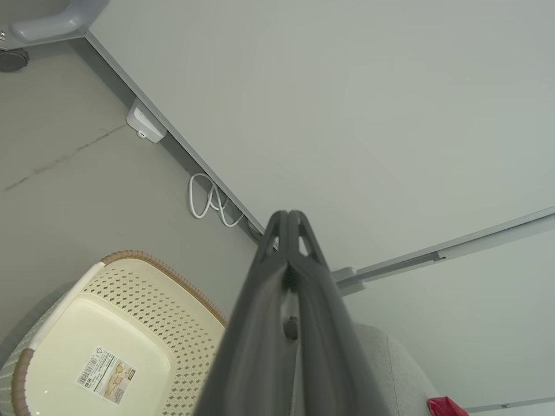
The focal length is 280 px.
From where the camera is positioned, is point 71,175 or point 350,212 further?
point 350,212

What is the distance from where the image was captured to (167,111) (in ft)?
2.256

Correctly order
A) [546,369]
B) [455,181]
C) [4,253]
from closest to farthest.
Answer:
[4,253], [455,181], [546,369]

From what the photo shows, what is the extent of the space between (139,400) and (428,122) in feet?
2.514

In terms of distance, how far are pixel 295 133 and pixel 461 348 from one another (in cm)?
108.8

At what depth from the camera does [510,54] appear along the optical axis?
490 mm

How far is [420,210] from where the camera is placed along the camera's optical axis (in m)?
0.735

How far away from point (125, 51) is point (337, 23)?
45.8cm

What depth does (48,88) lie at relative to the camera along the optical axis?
0.566m

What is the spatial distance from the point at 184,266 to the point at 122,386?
0.261 metres

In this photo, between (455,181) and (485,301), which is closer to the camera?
(455,181)

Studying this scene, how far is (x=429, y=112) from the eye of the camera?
582 mm

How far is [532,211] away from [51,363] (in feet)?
3.416

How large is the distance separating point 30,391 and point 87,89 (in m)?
0.582

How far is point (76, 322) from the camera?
0.453 metres

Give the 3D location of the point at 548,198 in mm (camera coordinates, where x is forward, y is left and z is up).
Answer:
(648, -683, 23)

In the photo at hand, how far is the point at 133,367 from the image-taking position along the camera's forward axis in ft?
1.611

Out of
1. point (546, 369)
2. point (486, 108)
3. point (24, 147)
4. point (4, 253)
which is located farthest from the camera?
point (546, 369)

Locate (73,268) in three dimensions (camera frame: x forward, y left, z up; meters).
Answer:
(0.488, 0.341, -0.101)

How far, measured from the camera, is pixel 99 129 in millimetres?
630

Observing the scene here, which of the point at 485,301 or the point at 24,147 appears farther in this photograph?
the point at 485,301

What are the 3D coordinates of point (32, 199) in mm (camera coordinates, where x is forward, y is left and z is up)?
(477, 403, 15)

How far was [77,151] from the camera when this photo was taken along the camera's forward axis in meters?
0.570
